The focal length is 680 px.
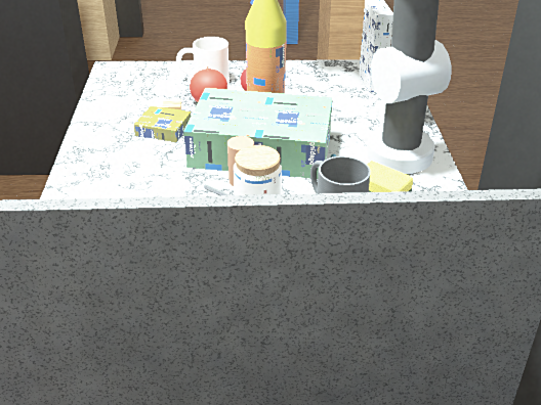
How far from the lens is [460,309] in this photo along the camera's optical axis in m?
0.877

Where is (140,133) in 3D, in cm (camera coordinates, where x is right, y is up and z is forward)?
(-24.1, 12.9, 127.6)

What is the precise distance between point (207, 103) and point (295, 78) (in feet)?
1.049

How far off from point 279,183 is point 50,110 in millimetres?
1788

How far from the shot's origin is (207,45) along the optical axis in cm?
145.6

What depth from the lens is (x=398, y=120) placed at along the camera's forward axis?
1.149 metres

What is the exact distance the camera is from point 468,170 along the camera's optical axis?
9.196 ft

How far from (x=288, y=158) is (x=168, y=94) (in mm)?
390

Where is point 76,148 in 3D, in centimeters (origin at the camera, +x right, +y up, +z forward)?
(-35.1, 9.8, 124.8)

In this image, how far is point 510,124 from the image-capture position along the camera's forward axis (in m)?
1.574

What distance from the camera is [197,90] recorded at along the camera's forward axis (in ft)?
4.403

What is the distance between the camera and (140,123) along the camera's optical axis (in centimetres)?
127.0

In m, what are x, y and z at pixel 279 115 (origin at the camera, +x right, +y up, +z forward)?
(0.015, 0.154, 1.200)

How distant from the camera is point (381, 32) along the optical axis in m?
1.357

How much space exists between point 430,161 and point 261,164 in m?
0.344

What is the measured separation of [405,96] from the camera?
43.36 inches

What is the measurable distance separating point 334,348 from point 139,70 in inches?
33.91

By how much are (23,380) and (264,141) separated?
0.515 metres
